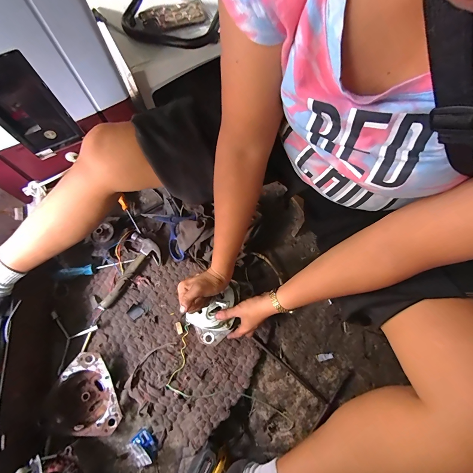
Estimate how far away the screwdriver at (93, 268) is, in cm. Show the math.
Edge pixels: (56, 273), (133, 261)
Physical span parallel to the image plane: about 20.2 cm
Span in the image = sqrt((133 - 56)^2 + (273 - 261)^2) = 78 px
Focal length: about 250 px
Distance = focal length * physical span / span in the image = 250 * 20.2 / 78 = 64.7 cm
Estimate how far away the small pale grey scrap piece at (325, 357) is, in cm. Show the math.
Edge pixels: (316, 358), (334, 355)
Physical span parallel to the image plane: about 4.3 cm
Span in the image = sqrt((334 - 316)^2 + (358 - 355)^2) = 18 px
Distance = focal length * physical span / span in the image = 250 * 4.3 / 18 = 59.7 cm
